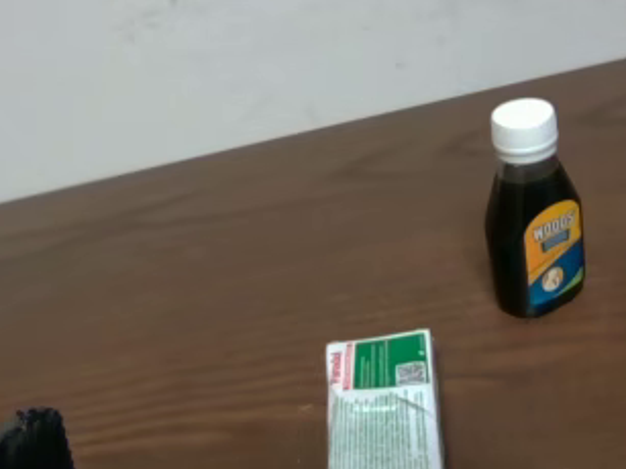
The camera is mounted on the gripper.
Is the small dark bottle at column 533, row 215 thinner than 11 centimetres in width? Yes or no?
Yes
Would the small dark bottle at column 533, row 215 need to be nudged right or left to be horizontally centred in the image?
Left
